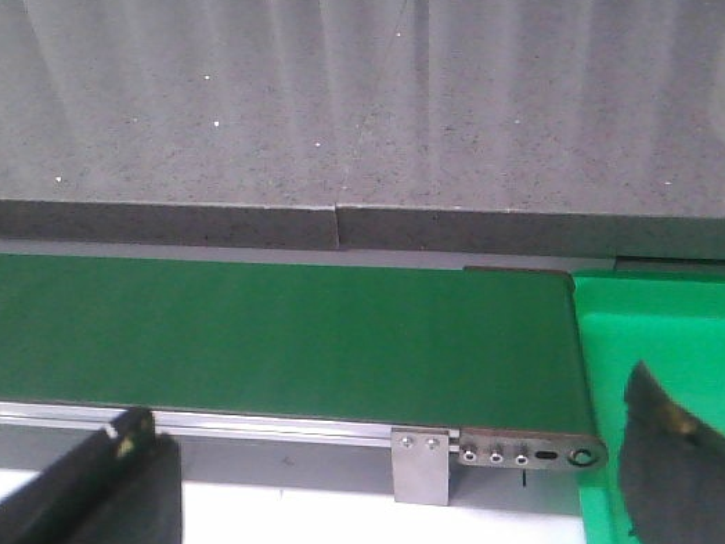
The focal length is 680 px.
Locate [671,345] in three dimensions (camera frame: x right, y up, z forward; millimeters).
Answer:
(241, -57, 529)

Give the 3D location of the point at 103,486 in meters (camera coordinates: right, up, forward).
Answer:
(-0.034, -0.028, 0.092)

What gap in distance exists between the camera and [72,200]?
569mm

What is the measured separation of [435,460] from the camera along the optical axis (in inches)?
15.82

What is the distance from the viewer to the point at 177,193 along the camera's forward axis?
1.874 feet

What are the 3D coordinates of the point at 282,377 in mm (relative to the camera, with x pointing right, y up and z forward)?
(-49, -65, 426)

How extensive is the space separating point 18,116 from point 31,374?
0.383 metres

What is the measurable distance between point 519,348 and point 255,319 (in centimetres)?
17.9

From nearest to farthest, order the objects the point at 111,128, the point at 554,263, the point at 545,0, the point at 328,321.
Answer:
the point at 328,321
the point at 554,263
the point at 111,128
the point at 545,0

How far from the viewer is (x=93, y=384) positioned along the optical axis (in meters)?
0.430

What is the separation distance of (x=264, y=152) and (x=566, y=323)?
31.7 cm

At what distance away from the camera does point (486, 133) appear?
2.095 ft

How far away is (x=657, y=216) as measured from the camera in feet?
1.668

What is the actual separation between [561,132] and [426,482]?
36.7 centimetres

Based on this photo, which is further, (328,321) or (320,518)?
(328,321)

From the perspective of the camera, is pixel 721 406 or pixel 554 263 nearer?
pixel 721 406

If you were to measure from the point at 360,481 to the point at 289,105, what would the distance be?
1.359 ft

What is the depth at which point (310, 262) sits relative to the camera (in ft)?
1.879

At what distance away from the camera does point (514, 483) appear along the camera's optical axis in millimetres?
439

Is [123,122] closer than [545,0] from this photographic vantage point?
Yes

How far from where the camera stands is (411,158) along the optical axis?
0.603 metres

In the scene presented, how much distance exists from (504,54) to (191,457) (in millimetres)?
589

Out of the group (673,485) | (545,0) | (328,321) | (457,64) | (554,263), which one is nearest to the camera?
(673,485)
